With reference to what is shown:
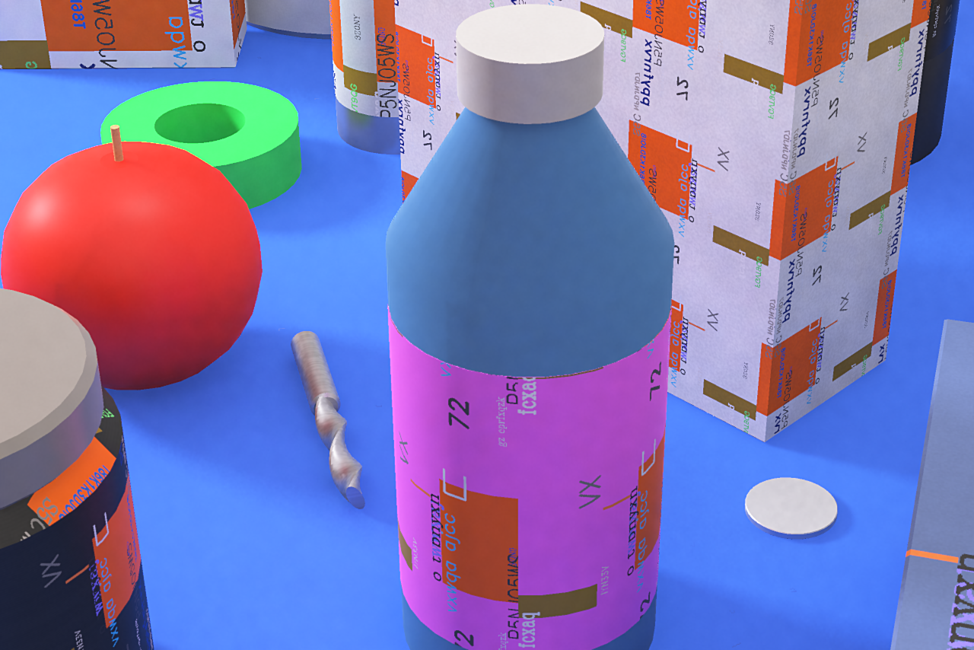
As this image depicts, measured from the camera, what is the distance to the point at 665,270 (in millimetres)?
387

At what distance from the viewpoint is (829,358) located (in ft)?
1.72

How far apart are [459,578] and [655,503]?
0.158ft

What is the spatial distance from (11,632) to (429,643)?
4.10 inches

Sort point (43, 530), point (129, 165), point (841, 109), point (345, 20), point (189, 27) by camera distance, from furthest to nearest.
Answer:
point (189, 27) > point (345, 20) > point (129, 165) > point (841, 109) > point (43, 530)

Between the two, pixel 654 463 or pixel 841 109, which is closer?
pixel 654 463

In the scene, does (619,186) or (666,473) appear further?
(666,473)

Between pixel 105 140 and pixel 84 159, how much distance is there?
0.12 metres

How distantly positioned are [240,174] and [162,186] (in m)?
0.12

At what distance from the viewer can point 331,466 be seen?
19.69 inches

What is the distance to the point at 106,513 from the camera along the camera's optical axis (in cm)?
38.2

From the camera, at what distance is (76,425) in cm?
37.0

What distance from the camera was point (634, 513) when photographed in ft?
1.35

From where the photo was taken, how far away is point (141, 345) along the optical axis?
0.51 metres

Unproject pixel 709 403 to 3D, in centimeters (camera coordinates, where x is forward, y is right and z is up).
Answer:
(52.5, 6.4, -2.2)

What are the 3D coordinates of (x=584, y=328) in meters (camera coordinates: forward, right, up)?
(0.375, 0.020, -0.001)

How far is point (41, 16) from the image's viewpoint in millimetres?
721

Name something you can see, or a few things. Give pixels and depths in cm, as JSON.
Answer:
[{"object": "bottle", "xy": [529, 356], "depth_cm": 37.7}]
